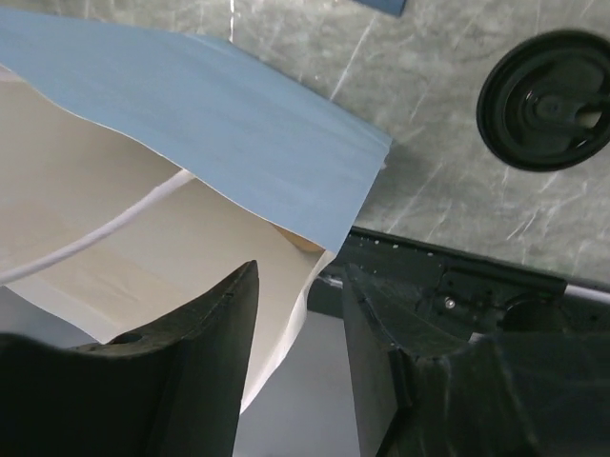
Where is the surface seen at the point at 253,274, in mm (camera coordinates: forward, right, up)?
(135, -21, -17)

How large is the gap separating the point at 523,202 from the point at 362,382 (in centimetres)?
33.9

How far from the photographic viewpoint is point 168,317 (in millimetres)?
92

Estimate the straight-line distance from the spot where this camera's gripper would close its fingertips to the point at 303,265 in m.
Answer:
0.164

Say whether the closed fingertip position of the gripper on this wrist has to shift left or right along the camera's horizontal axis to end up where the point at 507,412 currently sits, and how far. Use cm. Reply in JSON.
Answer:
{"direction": "right", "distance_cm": 2.1}

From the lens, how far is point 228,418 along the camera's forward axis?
0.098 meters

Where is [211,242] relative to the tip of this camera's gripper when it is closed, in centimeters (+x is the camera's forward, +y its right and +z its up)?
(13.8, -7.2, 0.6)

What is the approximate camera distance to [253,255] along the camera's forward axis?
0.976ft

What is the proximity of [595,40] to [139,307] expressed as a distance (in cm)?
30.8

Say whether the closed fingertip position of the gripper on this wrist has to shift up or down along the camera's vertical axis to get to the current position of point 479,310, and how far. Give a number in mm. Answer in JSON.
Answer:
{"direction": "down", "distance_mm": 73}

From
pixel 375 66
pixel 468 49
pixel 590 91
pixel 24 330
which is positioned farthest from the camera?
pixel 24 330

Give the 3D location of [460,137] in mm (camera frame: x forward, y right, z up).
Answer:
(351, 140, 84)

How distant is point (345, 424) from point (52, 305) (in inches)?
18.31

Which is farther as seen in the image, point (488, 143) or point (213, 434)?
point (488, 143)

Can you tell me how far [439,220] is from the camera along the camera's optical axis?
38.7 cm

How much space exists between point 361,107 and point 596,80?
0.627 ft

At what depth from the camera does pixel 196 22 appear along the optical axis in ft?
1.245

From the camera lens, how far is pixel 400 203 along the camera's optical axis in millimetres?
392

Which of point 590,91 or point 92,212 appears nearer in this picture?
point 590,91

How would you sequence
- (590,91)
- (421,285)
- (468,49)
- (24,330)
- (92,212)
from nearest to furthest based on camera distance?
(590,91) → (92,212) → (468,49) → (421,285) → (24,330)

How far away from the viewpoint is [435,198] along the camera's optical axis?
38.0cm

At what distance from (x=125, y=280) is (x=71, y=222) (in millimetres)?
66

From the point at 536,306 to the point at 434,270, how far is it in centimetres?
10.2

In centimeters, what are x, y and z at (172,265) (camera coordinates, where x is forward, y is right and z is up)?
(24.9, -9.3, -2.6)

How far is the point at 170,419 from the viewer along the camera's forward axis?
62 millimetres

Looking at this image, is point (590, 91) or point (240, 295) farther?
point (590, 91)

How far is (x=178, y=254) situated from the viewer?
0.260 metres
